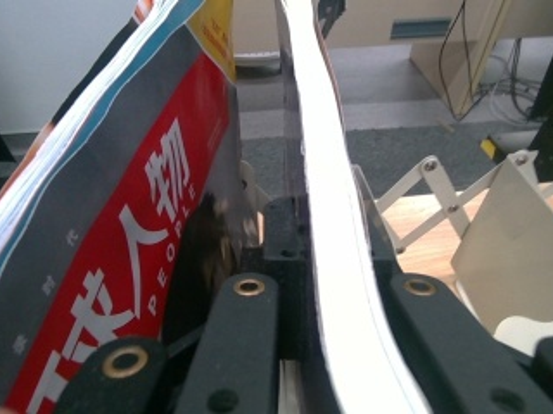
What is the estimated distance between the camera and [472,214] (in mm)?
324

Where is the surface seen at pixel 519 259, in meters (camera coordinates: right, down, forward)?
(0.171, 0.037, 0.264)

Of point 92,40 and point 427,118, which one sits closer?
point 92,40

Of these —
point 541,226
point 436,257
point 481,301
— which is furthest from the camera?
point 436,257

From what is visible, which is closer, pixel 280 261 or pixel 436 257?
pixel 280 261

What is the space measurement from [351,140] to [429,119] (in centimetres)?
39.0

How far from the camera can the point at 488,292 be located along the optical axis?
0.304 m

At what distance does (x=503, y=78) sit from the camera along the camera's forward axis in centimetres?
175.5

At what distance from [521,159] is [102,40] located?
1.376m

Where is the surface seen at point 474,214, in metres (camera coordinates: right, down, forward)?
(0.170, 0.007, 0.323)

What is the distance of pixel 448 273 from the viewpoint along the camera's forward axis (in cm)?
37.6

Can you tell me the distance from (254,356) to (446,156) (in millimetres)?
1598

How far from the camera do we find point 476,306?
32.2 centimetres

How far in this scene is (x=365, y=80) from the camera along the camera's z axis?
1.891m

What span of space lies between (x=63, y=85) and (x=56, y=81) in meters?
0.024

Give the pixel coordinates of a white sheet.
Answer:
[329, 225]

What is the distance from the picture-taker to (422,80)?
6.186 feet

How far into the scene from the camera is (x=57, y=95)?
141.1 centimetres
